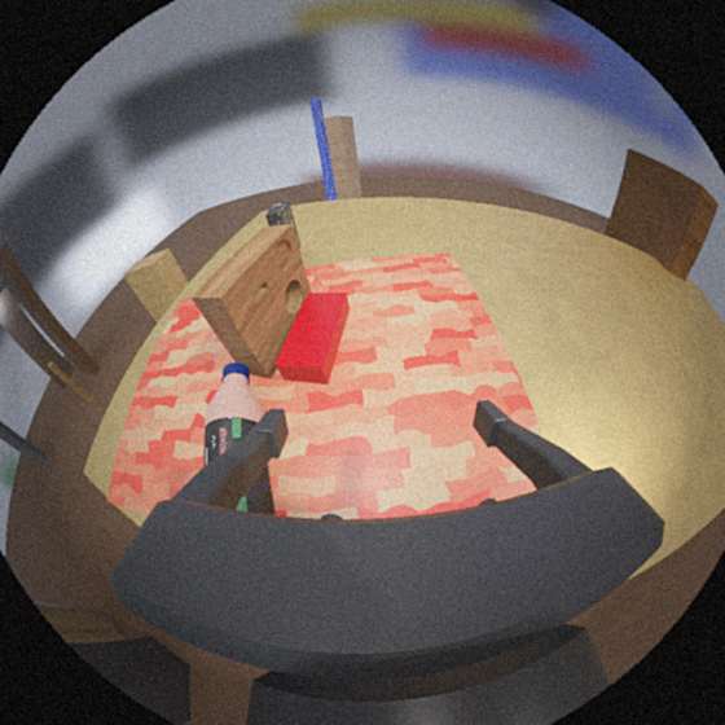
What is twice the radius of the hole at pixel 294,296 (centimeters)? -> 4.1 cm
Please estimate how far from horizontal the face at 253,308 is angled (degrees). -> 90°
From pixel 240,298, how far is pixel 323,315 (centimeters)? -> 9.9 cm
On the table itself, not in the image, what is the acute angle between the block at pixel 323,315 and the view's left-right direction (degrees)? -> 81°
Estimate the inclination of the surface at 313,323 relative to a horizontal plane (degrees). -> 0°
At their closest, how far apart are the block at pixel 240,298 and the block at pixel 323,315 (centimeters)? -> 0.6 cm
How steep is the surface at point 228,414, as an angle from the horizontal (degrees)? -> 19°
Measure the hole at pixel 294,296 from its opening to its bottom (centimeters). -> 1.9 cm
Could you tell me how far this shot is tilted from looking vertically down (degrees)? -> 37°
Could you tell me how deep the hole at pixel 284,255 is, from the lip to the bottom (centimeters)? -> 0.5 cm
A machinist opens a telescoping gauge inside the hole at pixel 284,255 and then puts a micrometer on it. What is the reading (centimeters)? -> 3.5 cm
